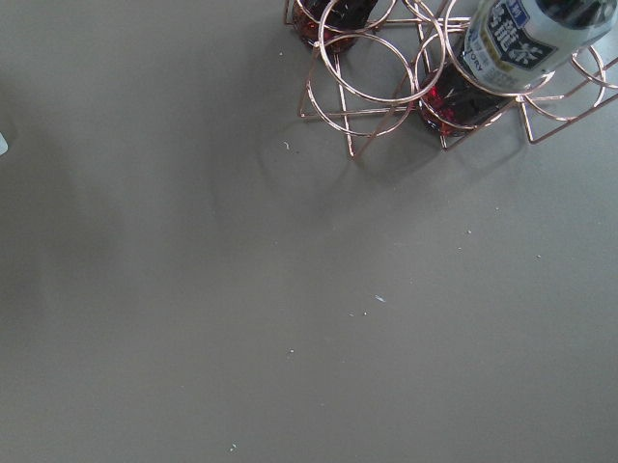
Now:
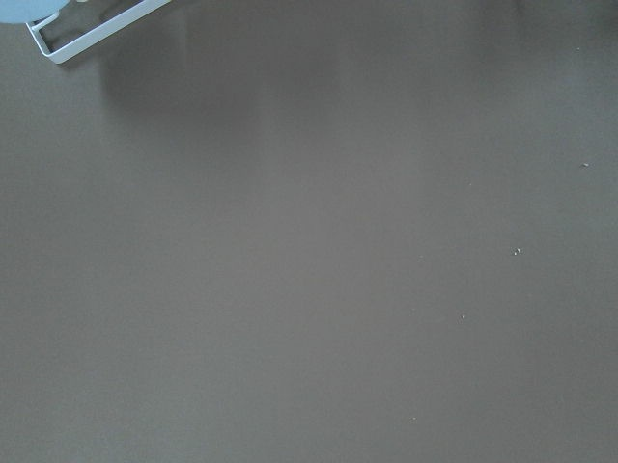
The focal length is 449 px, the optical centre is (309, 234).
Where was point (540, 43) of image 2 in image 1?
[239, 242]
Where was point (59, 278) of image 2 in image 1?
out of view
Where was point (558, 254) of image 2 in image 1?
[272, 442]
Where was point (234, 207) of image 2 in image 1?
out of view
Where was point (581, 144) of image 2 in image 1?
[285, 332]
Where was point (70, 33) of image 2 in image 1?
out of view
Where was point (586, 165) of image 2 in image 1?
[291, 351]
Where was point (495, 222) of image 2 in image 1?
[209, 420]
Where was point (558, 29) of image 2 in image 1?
[255, 227]
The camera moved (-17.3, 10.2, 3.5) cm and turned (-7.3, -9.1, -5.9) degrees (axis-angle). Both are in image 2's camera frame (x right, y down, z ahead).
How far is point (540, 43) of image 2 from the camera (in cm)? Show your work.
Same point in image 1: (239, 242)
Lens distortion: small
Without the rotation = (239, 242) rotated by (7.3, 9.1, 5.9) degrees = (313, 181)
Disparity in x = 313 − 540 = -227 px
Pixels from centre = 313 − 309 = 4 px
Depth = (focal length × move right − pixels from centre × move ahead) / disparity = (449 × (-17.3) − 4 × 3.5) / (-227) = (-7767.7 − 14) / (-227) = -7781.7 / (-227) = 34.3 cm
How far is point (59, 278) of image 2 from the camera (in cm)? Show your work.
Same point in image 1: out of view, so can't triangulate
Depth ≈ 34.0 cm
